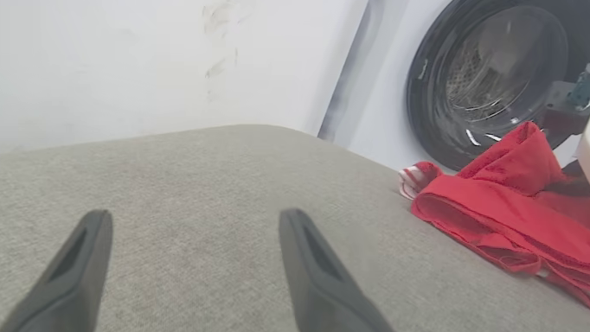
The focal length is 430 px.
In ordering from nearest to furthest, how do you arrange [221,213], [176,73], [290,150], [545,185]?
1. [221,213]
2. [545,185]
3. [290,150]
4. [176,73]

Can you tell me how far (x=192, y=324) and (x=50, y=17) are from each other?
17.50 inches

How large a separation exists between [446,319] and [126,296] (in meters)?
0.181

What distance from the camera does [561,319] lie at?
12.47 inches

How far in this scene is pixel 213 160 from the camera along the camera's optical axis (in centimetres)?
37.6

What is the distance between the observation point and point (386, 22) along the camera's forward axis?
1150mm

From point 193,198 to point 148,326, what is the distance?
0.432 feet

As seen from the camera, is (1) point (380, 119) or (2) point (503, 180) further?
(1) point (380, 119)

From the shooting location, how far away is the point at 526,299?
323 millimetres

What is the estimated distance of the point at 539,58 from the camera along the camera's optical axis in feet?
3.732

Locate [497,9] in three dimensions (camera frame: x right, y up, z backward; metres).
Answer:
(0.465, 0.364, -1.109)

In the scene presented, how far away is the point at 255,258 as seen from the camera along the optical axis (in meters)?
0.240

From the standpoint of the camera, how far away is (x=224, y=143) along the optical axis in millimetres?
435

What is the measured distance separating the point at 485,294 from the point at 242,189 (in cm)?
18.1

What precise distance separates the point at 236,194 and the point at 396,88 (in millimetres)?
959

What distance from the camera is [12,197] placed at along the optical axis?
0.728 feet

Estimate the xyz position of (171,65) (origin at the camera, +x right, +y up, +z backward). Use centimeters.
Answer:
(-19.2, 16.0, -65.3)

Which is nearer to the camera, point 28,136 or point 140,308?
point 140,308

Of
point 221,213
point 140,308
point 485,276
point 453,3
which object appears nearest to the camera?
point 140,308

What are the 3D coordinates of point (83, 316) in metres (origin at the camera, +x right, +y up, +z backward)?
(-0.040, -0.029, -0.075)

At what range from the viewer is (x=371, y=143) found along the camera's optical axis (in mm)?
1224

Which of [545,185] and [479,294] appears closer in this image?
[479,294]

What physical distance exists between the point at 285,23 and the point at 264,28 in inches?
2.81
